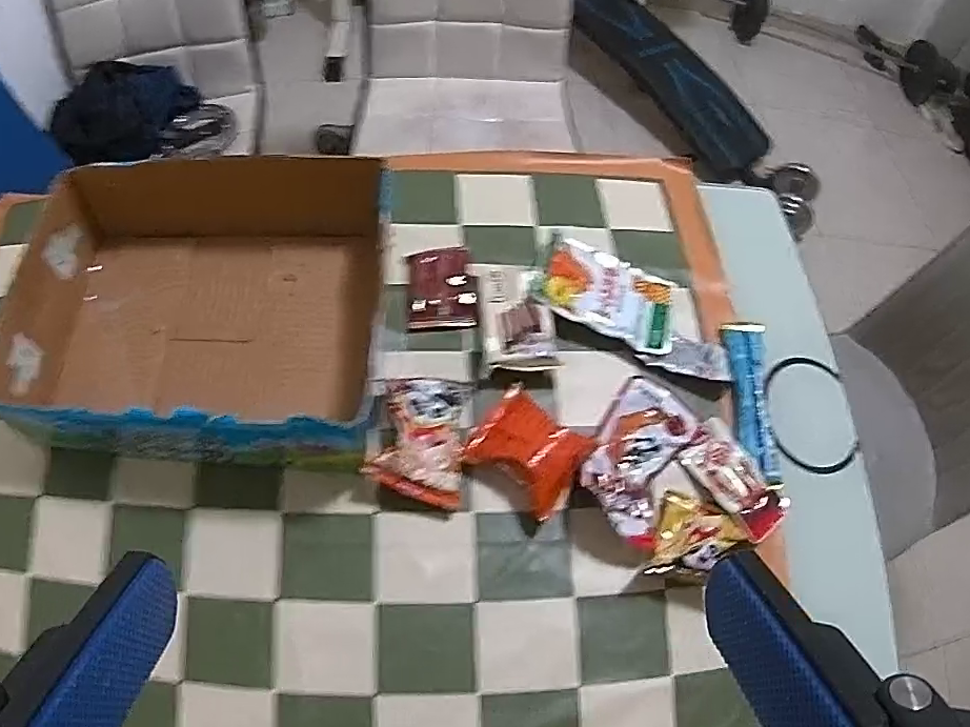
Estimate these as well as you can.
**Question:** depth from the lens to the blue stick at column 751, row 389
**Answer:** 20.6 in

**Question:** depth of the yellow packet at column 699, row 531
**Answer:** 17.9 in

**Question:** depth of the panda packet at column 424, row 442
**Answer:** 19.5 in

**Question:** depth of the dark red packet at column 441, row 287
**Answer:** 22.0 in

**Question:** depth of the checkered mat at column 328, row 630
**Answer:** 16.8 in

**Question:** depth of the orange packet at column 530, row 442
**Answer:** 19.3 in

